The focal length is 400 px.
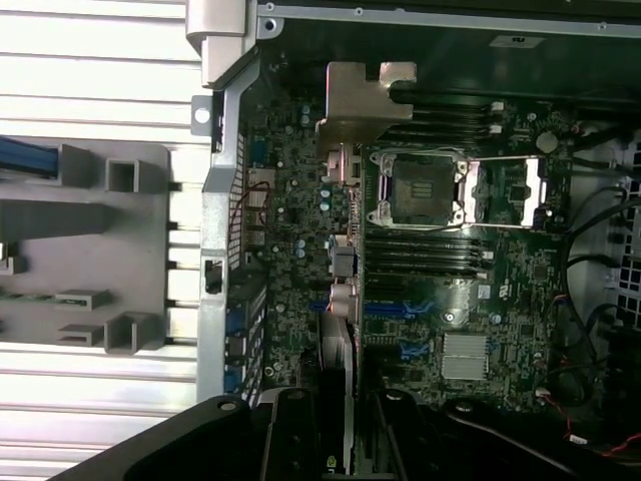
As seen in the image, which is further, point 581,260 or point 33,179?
point 581,260

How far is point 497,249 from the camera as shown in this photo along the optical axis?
378 millimetres

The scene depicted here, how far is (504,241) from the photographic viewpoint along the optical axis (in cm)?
37.7

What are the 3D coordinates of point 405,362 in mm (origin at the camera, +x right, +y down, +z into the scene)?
(84, 115, 386)

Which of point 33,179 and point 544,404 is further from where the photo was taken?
point 544,404

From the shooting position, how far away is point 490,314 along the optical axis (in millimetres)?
383

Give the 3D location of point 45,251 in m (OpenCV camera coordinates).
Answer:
(-0.276, 0.006, 0.392)

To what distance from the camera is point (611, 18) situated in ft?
0.719

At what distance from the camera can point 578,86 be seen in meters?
0.330

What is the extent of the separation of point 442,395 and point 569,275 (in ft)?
0.572

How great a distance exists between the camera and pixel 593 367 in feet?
1.181

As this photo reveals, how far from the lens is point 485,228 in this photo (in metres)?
0.375

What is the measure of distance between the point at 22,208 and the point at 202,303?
157 mm

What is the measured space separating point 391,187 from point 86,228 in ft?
0.939

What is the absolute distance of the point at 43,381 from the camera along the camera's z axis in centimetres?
40.8

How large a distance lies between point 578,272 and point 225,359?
35.3cm

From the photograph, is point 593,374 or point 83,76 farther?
point 83,76

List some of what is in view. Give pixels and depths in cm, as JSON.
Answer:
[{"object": "CPU socket", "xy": [416, 190], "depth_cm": 37.2}]
